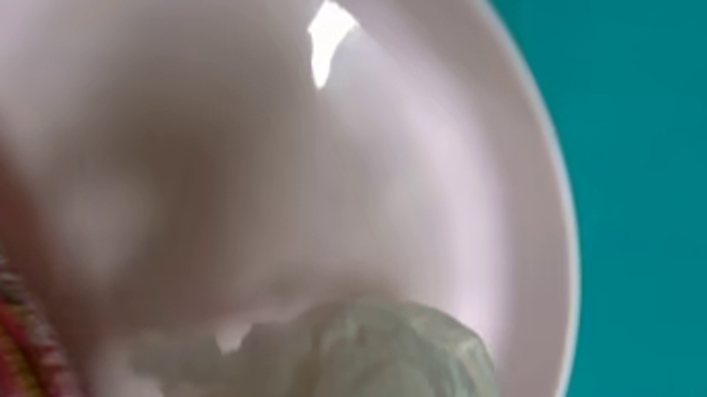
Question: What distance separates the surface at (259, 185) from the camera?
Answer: 5.3 in

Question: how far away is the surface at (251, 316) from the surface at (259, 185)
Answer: 1.1 in

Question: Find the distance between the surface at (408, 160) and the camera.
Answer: 5.3 in

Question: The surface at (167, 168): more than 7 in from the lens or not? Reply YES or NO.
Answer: NO

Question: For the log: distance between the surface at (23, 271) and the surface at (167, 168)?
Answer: 1.4 in

